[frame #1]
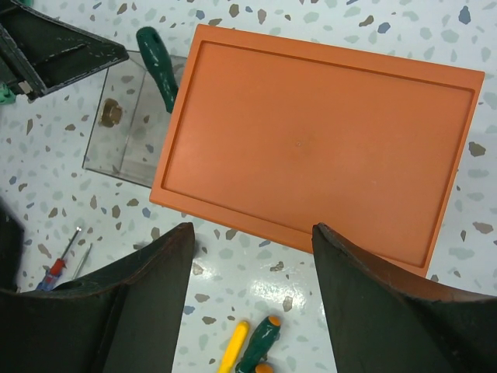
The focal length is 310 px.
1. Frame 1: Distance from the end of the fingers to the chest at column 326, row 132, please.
The gap between the jaw tips and the chest at column 326, row 132 is about 12.5 centimeters.
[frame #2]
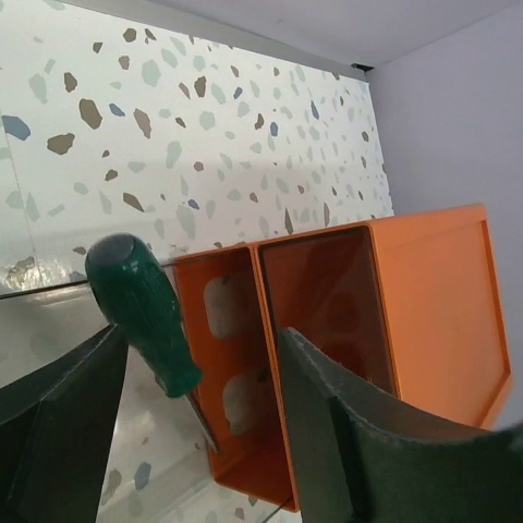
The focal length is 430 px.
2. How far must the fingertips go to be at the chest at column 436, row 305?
The distance from the fingertips to the chest at column 436, row 305 is 17.2 centimeters.
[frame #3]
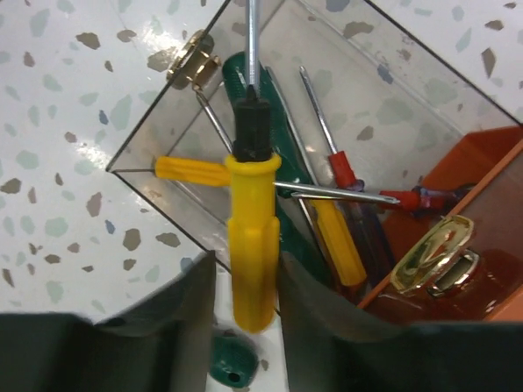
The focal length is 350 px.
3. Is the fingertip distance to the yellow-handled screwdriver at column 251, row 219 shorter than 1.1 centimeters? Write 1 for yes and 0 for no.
0
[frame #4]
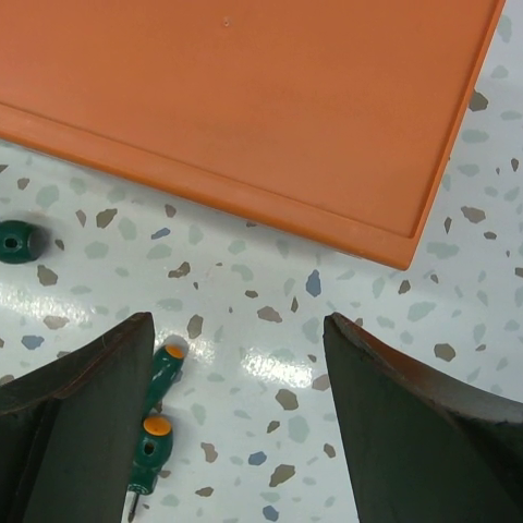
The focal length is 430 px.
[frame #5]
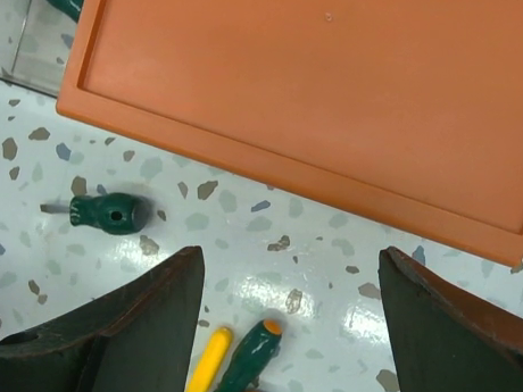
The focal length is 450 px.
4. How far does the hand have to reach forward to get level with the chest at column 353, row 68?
In the gripper's forward direction, the gap from the tips to the chest at column 353, row 68 measures 9.3 centimeters.
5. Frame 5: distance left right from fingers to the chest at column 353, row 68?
Centering the tool tip on the chest at column 353, row 68 calls for a sideways translation of 2.8 centimeters right.
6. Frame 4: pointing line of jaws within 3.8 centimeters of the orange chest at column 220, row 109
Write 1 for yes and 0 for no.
1
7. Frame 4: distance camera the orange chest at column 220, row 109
The orange chest at column 220, row 109 appears at a camera distance of 19.5 centimeters.
